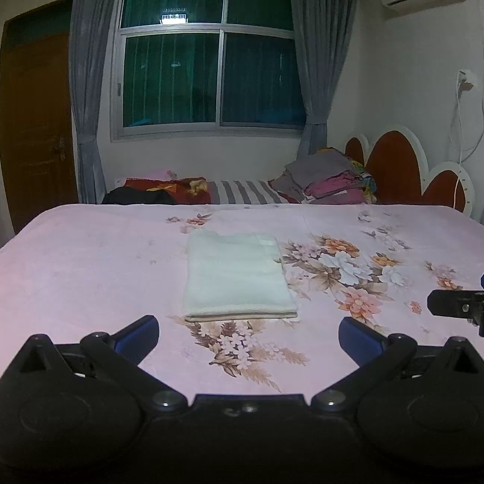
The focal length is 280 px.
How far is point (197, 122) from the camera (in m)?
2.000
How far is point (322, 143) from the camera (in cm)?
217.4
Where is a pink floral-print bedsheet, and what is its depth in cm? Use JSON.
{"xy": [69, 268], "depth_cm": 46.9}
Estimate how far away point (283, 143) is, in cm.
217.7
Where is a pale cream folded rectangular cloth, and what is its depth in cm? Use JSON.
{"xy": [235, 277], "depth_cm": 49.1}
